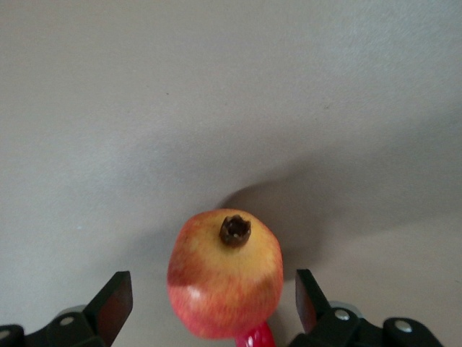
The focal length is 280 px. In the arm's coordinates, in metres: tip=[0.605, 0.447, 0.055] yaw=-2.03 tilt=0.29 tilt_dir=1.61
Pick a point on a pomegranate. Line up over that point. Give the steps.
Pomegranate: pixel (224, 273)
Going straight down, the gripper lands at: (214, 276)
Offset right in the picture ~ 0.009 m
Offset up in the picture ~ 0.009 m
Picture right, in the arm's axes = (cos(yaw), sin(yaw)) = (cos(-2.03), sin(-2.03)) = (-0.443, -0.896)
Picture up, in the arm's axes = (-sin(yaw), cos(yaw)) = (0.896, -0.443)
Move = offset right * picture right + offset up * picture up = 0.009 * (-0.443, -0.896) + 0.009 * (0.896, -0.443) = (0.004, -0.012) m
Goal = tip + move = (0.605, 0.447) + (0.004, -0.012) = (0.609, 0.435) m
Distance to move = sqrt(0.004**2 + (-0.012)**2) = 0.013 m
Lined up already (within 0.02 m)? 0.013 < 0.02, so yes
